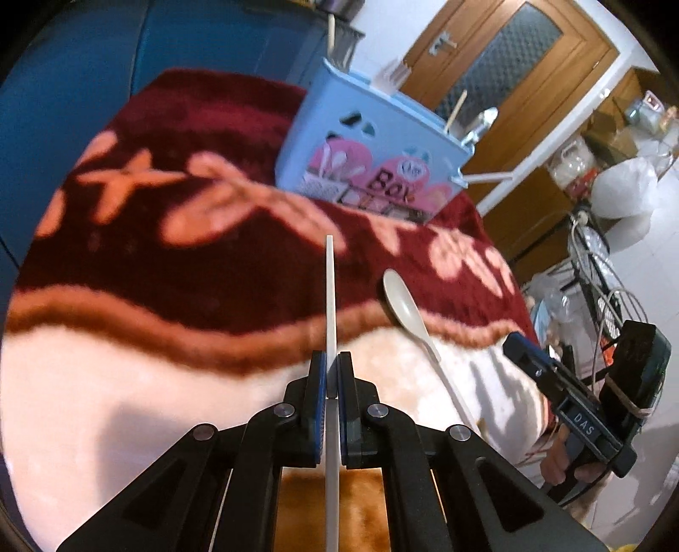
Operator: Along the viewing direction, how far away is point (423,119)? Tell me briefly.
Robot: Estimated at 16.3 centimetres.
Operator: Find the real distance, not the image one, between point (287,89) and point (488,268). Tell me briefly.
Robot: 42.9 centimetres
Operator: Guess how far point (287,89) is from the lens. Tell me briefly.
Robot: Its depth is about 34.7 centimetres.
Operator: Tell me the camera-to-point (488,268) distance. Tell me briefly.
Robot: I'd say 31.5 centimetres.
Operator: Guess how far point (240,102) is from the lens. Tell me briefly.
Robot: Its depth is about 26.5 centimetres.
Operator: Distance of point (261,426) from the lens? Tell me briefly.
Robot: Roughly 7.0 centimetres from the viewpoint.
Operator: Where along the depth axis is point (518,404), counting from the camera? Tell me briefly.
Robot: I'd estimate 21.7 centimetres.
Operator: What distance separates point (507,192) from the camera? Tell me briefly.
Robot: Roughly 117.4 centimetres.
